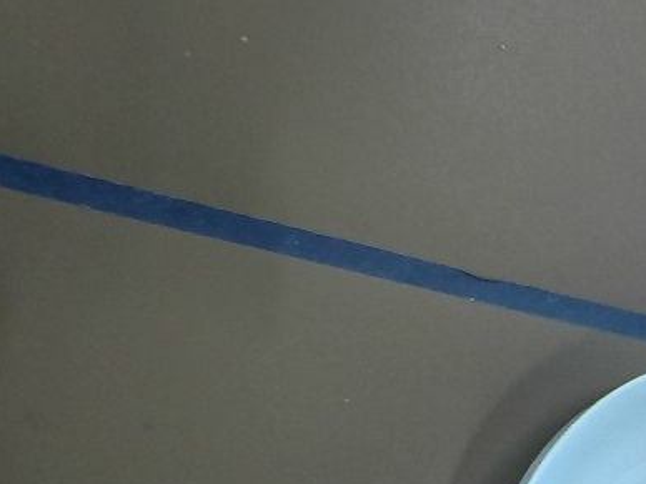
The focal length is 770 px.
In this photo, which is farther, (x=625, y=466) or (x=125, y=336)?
(x=625, y=466)

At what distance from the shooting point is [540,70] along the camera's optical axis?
0.983 ft

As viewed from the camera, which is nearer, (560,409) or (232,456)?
(232,456)

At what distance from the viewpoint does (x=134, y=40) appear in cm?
26.8

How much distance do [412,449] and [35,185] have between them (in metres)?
0.158

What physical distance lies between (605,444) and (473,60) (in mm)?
151

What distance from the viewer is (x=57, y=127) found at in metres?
0.261

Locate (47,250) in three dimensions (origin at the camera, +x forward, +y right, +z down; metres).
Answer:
(0.256, -0.090, 0.003)

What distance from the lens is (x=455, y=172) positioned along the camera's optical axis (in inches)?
11.38

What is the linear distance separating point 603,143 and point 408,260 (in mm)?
94

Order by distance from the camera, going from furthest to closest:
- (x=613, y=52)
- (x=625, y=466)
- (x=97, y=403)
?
1. (x=613, y=52)
2. (x=625, y=466)
3. (x=97, y=403)

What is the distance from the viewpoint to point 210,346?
0.265 meters

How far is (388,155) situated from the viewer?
0.284 metres

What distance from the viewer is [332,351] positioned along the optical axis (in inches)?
10.78

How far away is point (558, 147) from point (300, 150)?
102 millimetres

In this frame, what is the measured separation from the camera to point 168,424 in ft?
0.854

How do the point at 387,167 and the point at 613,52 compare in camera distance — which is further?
the point at 613,52

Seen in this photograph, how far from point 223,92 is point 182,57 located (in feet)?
0.062

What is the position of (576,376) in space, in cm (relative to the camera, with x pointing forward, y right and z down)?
(29.2, 9.6, 5.1)

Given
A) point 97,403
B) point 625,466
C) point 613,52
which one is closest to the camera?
point 97,403

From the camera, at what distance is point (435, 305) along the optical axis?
28.3 centimetres

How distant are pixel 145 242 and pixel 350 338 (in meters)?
0.079

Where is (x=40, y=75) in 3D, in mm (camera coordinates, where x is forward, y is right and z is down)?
(261, -95, -56)
